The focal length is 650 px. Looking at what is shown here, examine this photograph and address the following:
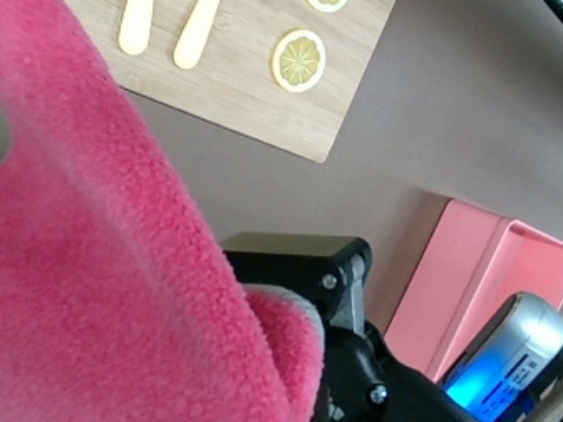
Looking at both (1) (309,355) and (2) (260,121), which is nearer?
(1) (309,355)

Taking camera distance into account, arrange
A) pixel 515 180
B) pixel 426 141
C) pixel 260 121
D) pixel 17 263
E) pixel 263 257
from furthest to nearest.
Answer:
pixel 515 180
pixel 426 141
pixel 260 121
pixel 263 257
pixel 17 263

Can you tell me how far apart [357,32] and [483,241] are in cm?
30.2

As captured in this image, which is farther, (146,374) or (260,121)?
(260,121)

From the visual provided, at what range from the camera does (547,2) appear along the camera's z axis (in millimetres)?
789

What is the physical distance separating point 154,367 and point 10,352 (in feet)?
0.122

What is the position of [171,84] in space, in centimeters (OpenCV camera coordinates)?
(-8.4, -9.8, 50.3)

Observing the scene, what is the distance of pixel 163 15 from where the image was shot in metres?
0.478

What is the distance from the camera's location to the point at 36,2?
0.150 metres

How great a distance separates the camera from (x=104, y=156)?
5.73 inches

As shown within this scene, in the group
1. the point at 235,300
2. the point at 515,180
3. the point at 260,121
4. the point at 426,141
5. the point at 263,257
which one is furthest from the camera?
the point at 515,180

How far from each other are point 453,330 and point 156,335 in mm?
652

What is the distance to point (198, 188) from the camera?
55.9cm

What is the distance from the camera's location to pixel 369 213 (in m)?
0.710

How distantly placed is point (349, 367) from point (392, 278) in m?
0.543

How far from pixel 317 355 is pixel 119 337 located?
4.5cm

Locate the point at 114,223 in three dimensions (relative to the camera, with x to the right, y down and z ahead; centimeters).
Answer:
(-3.7, 0.3, 14.9)

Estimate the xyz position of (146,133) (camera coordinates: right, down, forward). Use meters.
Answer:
(-0.031, -0.018, 0.151)

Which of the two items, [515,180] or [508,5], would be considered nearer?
[508,5]

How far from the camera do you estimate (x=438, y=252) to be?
0.783 m

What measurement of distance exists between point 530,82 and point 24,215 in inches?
30.17

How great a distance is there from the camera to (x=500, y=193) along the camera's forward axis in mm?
854

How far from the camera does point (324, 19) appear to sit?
0.569m
